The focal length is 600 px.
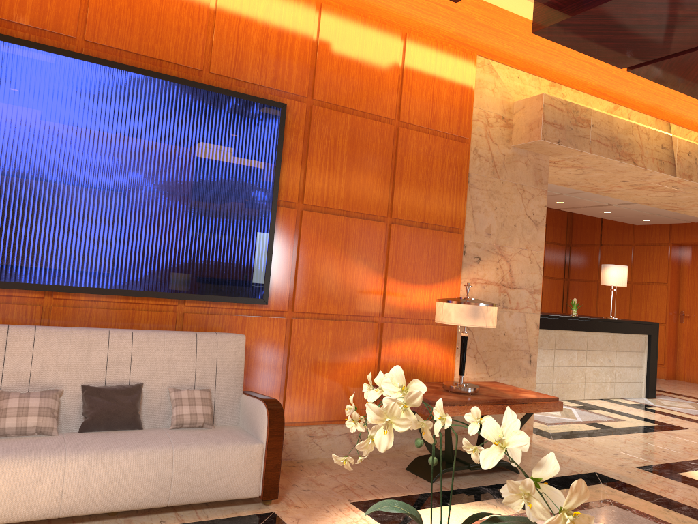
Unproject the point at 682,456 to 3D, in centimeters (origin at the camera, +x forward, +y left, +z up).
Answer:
(563, -311, -203)

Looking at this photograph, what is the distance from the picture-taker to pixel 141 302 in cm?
388

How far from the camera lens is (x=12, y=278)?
3478mm

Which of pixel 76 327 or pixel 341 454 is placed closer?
pixel 76 327

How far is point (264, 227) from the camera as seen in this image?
4.27 meters

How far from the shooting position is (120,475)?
3.09 m

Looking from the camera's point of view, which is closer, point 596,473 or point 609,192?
point 596,473

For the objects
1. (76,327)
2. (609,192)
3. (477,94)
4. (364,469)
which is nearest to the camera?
(76,327)

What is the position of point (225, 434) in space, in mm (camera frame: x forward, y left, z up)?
(3530, 719, -1147)

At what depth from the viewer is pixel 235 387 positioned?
12.7 feet

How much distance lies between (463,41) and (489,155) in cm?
104

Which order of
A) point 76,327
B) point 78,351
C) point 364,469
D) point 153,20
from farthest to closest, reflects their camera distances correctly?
point 364,469, point 153,20, point 76,327, point 78,351

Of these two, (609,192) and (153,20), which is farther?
(609,192)

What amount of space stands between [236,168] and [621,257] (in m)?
11.0

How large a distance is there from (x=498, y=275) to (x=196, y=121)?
9.95 ft

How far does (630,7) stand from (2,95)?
12.9 ft

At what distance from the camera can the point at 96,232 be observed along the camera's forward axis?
146 inches

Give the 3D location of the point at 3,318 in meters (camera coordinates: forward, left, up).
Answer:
(3.50, 2.00, -0.47)

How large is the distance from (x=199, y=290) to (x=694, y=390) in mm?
9878

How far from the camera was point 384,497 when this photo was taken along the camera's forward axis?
12.6 ft

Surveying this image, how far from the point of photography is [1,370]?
323cm

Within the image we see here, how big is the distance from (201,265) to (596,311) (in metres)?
11.4

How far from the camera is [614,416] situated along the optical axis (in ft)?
24.2
